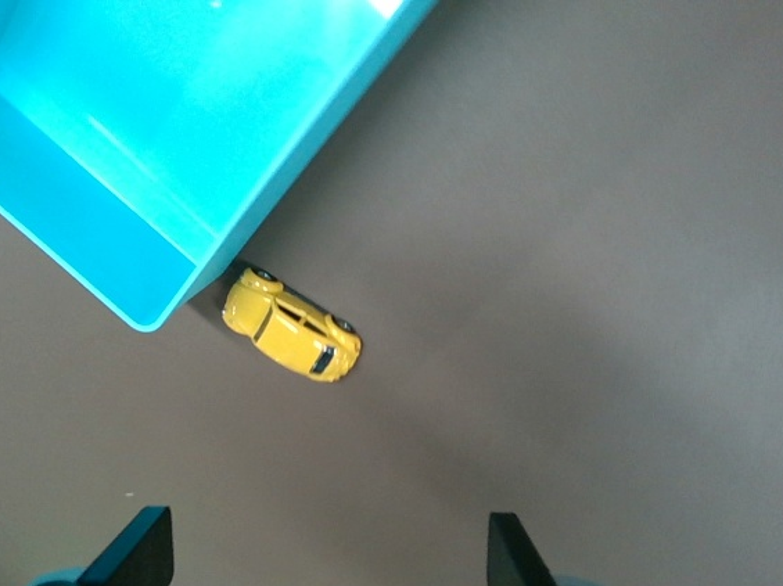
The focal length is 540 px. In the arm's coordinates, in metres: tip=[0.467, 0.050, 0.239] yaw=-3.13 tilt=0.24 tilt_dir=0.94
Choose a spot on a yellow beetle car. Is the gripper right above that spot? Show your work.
Yellow beetle car: at (300, 335)
Spot straight below the gripper: (399, 328)
Offset right in the picture ≈ -0.068 m
Offset up in the picture ≈ 0.002 m
Picture right, in the arm's axes = (cos(yaw), sin(yaw)) = (cos(-3.13), sin(-3.13)) = (-1.000, -0.012)
Picture up, in the arm's axes = (-sin(yaw), cos(yaw)) = (0.012, -1.000)
Move = offset right × picture right + offset up × picture up = -0.068 × (-1.000, -0.012) + 0.002 × (0.012, -1.000) = (0.068, -0.001) m
Goal = tip + move = (0.467, 0.050) + (0.068, -0.001) = (0.535, 0.049) m
Length of the move = √(0.068² + (-0.001)²) = 0.068 m
Lined up (within 0.02 m)? 0.068 ≥ 0.02, so no
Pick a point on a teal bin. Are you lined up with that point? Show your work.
Teal bin: at (136, 132)
Spot straight below the gripper: (399, 328)
Offset right in the picture ≈ -0.188 m
Offset up in the picture ≈ 0.146 m
Picture right, in the arm's axes = (cos(yaw), sin(yaw)) = (cos(-3.13), sin(-3.13)) = (-1.000, -0.012)
Picture up, in the arm's axes = (-sin(yaw), cos(yaw)) = (0.012, -1.000)
Move = offset right × picture right + offset up × picture up = -0.188 × (-1.000, -0.012) + 0.146 × (0.012, -1.000) = (0.190, -0.144) m
Goal = tip + move = (0.467, 0.050) + (0.190, -0.144) = (0.657, -0.094) m
Length of the move = √(0.190² + (-0.144)²) = 0.238 m
Lined up (within 0.02 m)? 0.238 ≥ 0.02, so no
